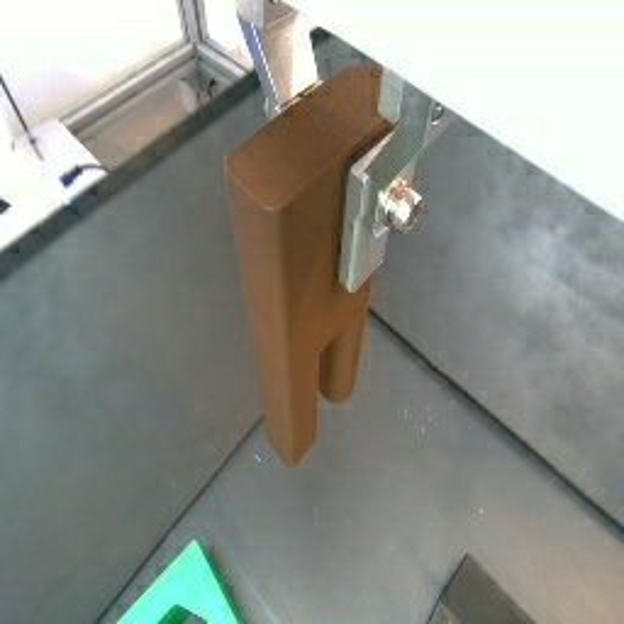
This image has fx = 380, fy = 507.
Say the depth of the point at (191, 437). Report lengths in m. No need to be exact.
0.36 m
Say the depth of the point at (98, 554). Report lengths in m. No need to be exact.
0.32 m
Say the depth of the point at (132, 166). Report lengths in m. No need to be exact.
0.33 m
Say the depth of the point at (288, 347). Report lengths in m. No need to be exact.
0.16 m
Say the depth of the point at (305, 76). Report lengths in m. No need to be exact.
0.14 m
